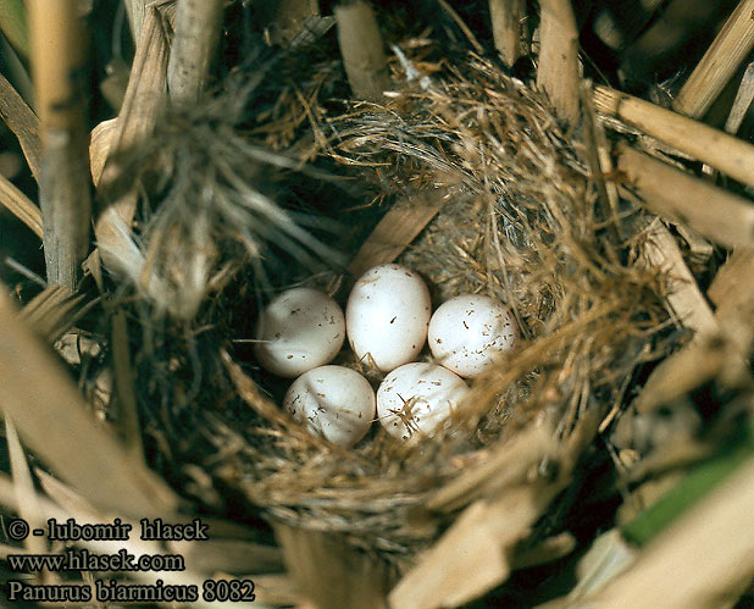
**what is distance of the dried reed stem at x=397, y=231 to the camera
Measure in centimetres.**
16.0 cm

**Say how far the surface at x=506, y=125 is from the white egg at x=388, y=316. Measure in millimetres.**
35 mm

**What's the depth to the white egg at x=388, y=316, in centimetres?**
14.9 cm

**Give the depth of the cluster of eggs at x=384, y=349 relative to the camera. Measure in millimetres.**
151 mm

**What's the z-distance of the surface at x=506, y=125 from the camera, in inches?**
5.4 in

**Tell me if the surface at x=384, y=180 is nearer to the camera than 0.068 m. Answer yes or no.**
no

